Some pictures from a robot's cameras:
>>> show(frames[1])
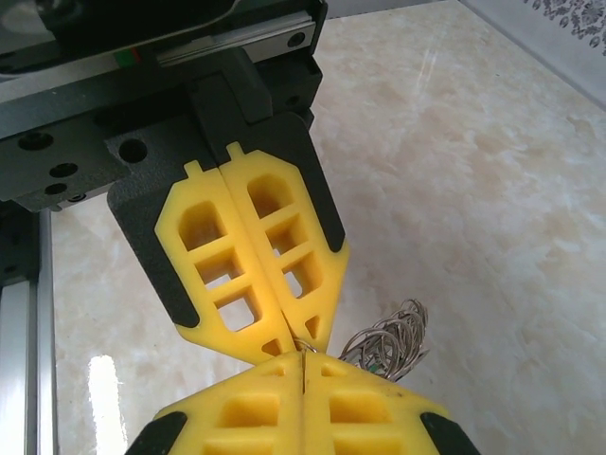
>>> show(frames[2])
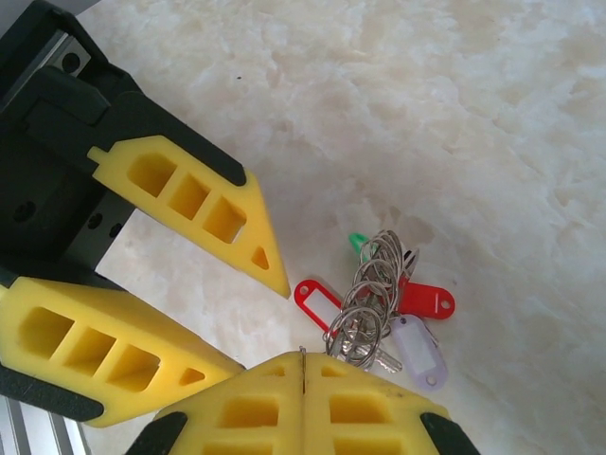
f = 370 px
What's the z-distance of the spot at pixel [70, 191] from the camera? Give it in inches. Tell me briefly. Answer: Looks like 4.7 inches.
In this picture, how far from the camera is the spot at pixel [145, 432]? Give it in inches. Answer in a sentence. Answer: It's about 2.3 inches away.
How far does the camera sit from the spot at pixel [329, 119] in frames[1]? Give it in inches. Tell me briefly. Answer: 18.9 inches from the camera.
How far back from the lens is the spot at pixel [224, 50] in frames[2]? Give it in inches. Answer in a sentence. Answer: The depth is 15.9 inches.
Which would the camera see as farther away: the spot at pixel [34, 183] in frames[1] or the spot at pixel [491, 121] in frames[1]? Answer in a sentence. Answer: The farther one is the spot at pixel [491, 121] in frames[1].
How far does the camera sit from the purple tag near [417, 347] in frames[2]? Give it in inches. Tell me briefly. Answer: Somewhere near 9.5 inches.
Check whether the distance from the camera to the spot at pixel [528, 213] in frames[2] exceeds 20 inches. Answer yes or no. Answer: No.
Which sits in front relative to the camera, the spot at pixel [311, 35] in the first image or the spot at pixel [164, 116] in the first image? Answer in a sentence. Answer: Pretty sure it's the spot at pixel [164, 116] in the first image.
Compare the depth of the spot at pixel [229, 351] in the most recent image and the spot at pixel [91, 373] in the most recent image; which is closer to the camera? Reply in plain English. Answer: Looks like the spot at pixel [91, 373] in the most recent image.
